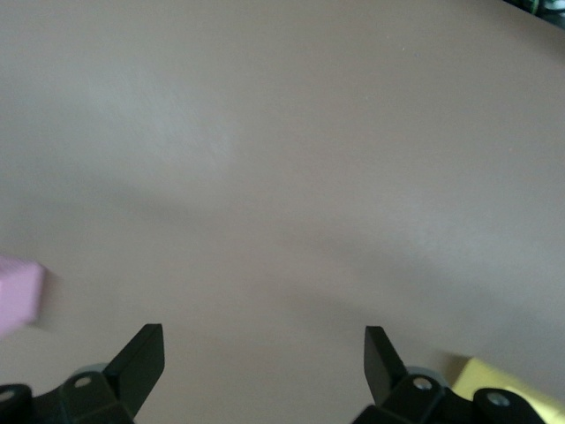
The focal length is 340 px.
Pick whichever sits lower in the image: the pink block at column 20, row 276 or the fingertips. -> the fingertips
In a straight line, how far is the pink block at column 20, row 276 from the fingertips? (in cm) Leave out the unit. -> 32.2
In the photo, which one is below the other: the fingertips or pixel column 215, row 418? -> pixel column 215, row 418
